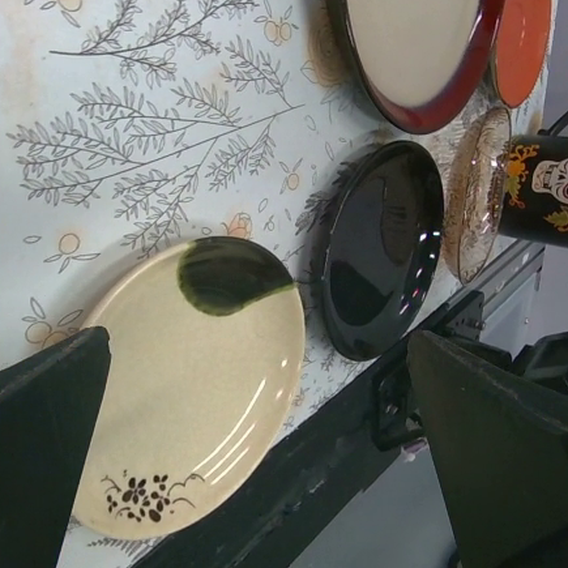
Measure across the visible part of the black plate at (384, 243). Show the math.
Physical size ≈ 14.6 cm
Edges: (352, 357), (413, 143)
Size in pixels = sqrt((413 - 352)^2 + (357 - 143)^2) = 223 px
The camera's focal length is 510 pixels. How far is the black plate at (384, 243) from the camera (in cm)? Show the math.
Distance = focal length * physical size / size in pixels = 510 * 14.6 / 223 = 33.4 cm
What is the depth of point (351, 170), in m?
0.321
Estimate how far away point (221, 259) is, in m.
0.240
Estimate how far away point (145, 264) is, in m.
0.204
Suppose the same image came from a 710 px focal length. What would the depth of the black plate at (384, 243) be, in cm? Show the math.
Distance = focal length * physical size / size in pixels = 710 * 14.6 / 223 = 46.5 cm
